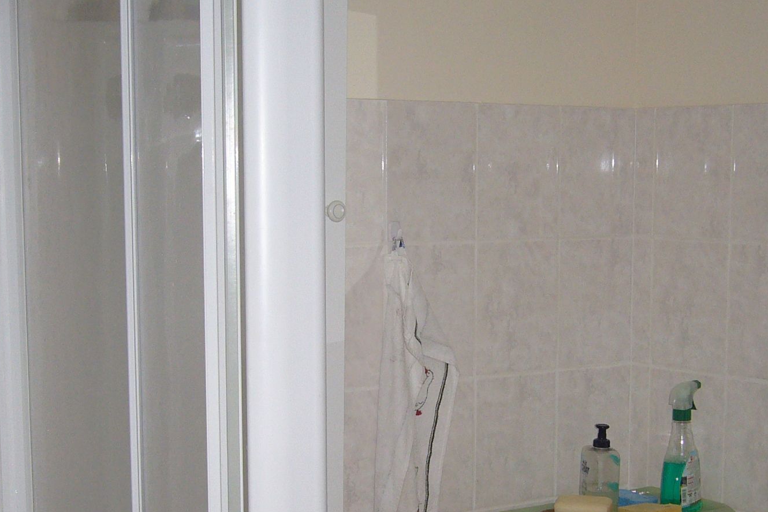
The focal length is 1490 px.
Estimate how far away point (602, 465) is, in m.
2.594
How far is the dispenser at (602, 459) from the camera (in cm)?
262.6
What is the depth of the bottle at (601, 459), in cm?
262.6
